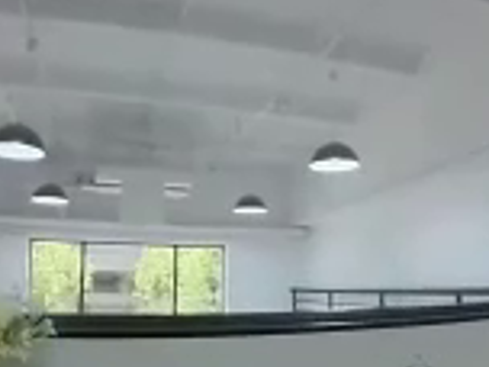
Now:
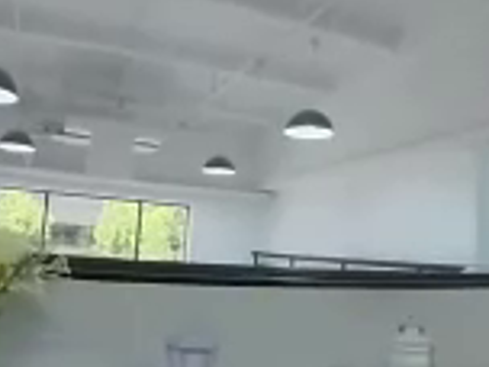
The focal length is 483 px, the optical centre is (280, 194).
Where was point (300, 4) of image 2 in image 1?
[315, 39]
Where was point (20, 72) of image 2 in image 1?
[49, 127]
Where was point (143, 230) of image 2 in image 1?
[181, 273]
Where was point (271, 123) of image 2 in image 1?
[298, 159]
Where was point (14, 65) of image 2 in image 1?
[41, 121]
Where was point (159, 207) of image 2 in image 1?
[195, 250]
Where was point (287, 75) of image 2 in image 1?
[309, 110]
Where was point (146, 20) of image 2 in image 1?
[166, 68]
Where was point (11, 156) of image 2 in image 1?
[45, 209]
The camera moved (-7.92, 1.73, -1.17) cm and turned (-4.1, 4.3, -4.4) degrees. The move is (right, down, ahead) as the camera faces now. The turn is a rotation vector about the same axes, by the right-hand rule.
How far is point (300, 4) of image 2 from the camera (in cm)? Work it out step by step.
Match in image 1: (315, 39)
Lens distortion: too large to triangulate
Depth by eye ≈ 493.1 cm
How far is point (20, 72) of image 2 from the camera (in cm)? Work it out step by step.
Match in image 1: (49, 127)
Lens distortion: too large to triangulate
Depth by eye ≈ 562.6 cm
